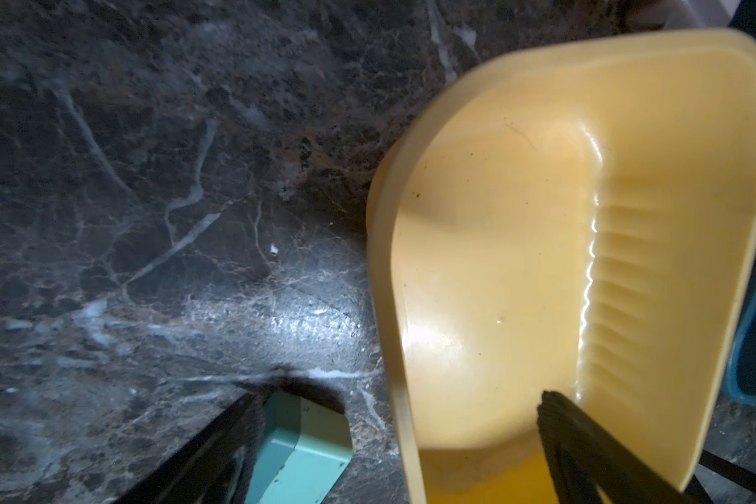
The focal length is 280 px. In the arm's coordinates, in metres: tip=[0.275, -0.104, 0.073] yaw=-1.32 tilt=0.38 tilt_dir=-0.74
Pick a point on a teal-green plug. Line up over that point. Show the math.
Teal-green plug: pixel (301, 450)
Where the gripper would land: (397, 406)
Error right in the image ≈ -0.035 m
Error up in the image ≈ -0.044 m
Image right, in the arm's axes = (cos(yaw), sin(yaw)) = (cos(-1.32), sin(-1.32)) = (0.248, -0.969)
Image up, in the arm's axes = (-sin(yaw), cos(yaw)) = (0.969, 0.248)
Move = error right × image right + error up × image up = -0.035 × (0.248, -0.969) + (-0.044) × (0.969, 0.248) = (-0.051, 0.023) m
Target = tip + move = (0.275, -0.104) + (-0.051, 0.023) = (0.224, -0.081) m
Distance to move = √((-0.051)² + 0.023²) = 0.056 m
Lined up to begin with (within 0.02 m)? 0.056 ≥ 0.02, so no
